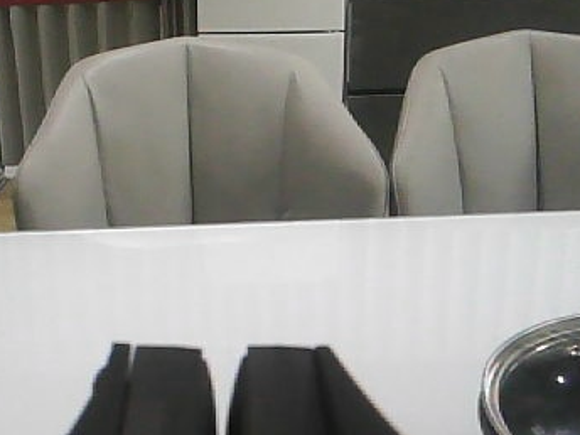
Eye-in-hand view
The distance from the camera to pixel <135, 338> is 62 centimeters.
Looking through the camera, pixel <292, 238> is about 84 centimeters away.
The depth of pixel <7, 429> is 49 centimeters.
The image puts pixel <386, 220> at a depth of 90 centimeters.
